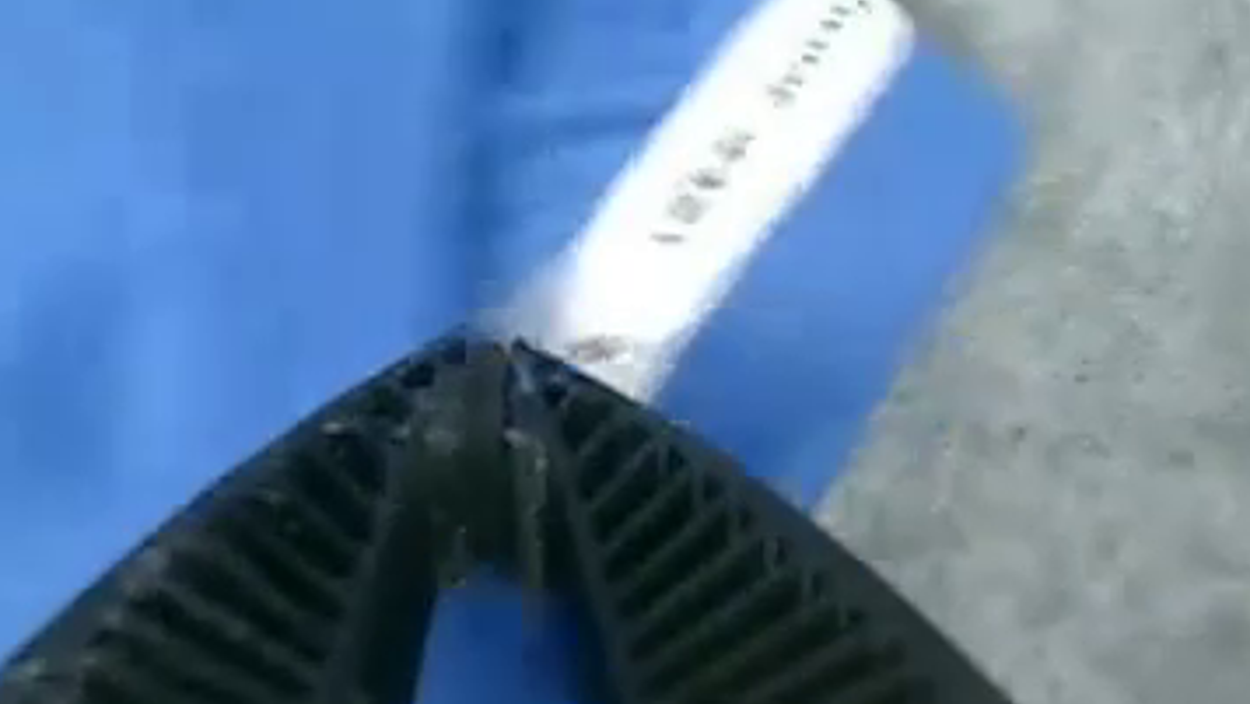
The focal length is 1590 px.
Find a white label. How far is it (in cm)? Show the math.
Location: (723, 145)
Edges: (655, 128), (776, 222)
Span in pixels = sqrt((776 - 655)**2 + (222 - 128)**2) = 153 px
Physical span ~ 1.5 cm
Depth = focal length * physical span / span in pixels = 1590 * 1.5 / 153 = 15.6 cm
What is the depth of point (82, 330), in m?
0.148
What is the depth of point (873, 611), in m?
0.100
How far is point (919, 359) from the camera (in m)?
0.157
